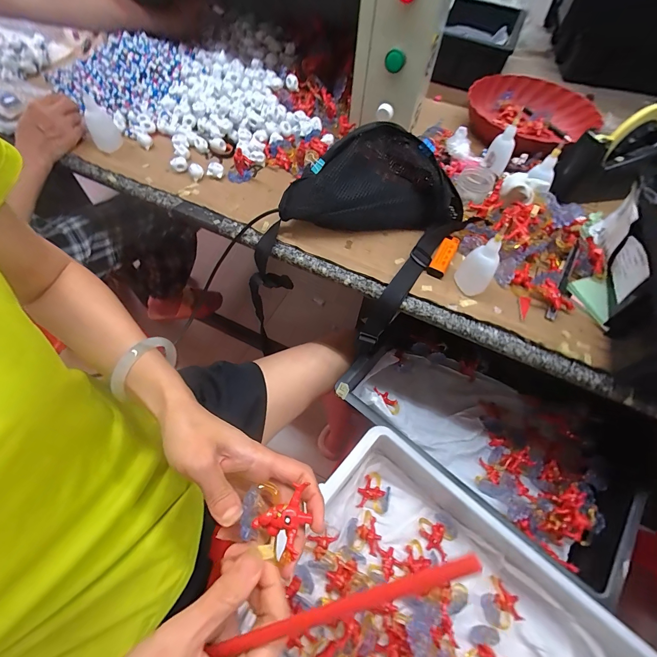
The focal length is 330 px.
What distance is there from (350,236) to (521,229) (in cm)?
23.6

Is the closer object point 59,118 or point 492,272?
point 492,272

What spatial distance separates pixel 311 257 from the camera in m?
0.47

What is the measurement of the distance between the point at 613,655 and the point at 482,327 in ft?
1.49

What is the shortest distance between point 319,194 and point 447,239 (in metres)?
0.20

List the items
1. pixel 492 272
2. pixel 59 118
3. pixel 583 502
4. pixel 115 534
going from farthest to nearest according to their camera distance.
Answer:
1. pixel 59 118
2. pixel 583 502
3. pixel 492 272
4. pixel 115 534

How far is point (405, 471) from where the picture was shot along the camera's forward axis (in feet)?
1.74

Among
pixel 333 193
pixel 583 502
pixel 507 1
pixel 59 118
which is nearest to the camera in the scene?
pixel 333 193

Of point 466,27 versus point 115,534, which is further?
point 466,27

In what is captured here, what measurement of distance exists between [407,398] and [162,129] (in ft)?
2.23

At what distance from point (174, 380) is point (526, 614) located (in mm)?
580

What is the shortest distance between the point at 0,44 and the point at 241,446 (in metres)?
1.08

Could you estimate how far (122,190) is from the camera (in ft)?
1.82

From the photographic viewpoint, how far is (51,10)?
610 millimetres

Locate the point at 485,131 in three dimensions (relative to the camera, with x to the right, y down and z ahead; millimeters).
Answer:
(293, -369, 617)

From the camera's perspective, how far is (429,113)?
773 millimetres

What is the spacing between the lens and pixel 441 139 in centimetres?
61.3

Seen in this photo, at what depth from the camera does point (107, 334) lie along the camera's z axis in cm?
30.4

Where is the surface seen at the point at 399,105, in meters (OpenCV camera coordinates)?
(0.120, -0.378, 0.559)

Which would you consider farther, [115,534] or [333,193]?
[333,193]

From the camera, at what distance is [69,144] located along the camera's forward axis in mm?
577

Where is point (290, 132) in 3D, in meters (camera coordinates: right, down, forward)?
(-0.069, -0.358, 0.602)

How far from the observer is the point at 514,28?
854mm
